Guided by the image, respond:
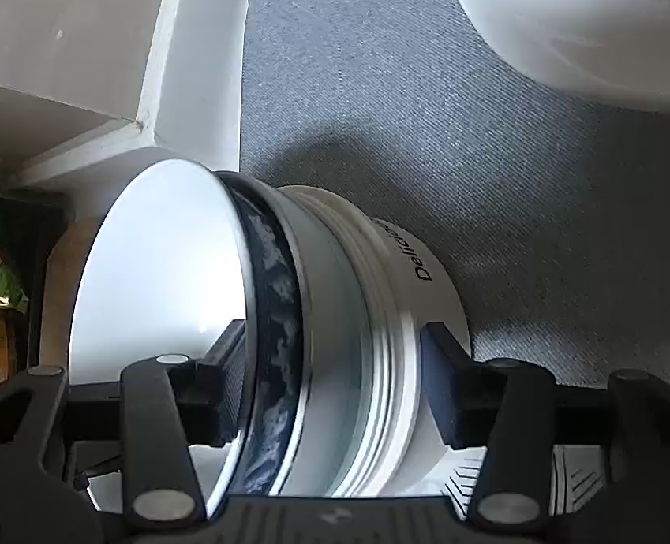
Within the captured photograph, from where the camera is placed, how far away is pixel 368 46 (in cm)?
24.7

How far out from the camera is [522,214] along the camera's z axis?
186 millimetres

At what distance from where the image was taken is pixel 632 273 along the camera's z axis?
0.156m

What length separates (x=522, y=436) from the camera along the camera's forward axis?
7.5 centimetres

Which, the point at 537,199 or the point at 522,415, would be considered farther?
the point at 537,199

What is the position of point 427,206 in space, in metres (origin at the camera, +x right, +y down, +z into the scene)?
(0.034, -0.024, 0.215)

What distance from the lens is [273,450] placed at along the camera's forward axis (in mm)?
123

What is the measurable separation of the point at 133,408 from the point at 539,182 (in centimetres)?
14.6

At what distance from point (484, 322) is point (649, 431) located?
0.122 metres

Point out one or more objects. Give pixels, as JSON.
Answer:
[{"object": "dark blue patterned band", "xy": [275, 337]}]

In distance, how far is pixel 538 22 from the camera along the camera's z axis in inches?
6.22

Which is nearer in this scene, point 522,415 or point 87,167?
point 522,415

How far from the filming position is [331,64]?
0.263 meters

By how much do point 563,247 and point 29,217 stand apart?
0.524 metres

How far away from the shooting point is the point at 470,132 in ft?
0.664

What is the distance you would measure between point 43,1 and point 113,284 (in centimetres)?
17.5

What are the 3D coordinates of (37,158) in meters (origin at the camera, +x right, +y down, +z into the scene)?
(-0.249, -0.088, 0.441)

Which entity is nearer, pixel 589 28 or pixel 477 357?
pixel 589 28
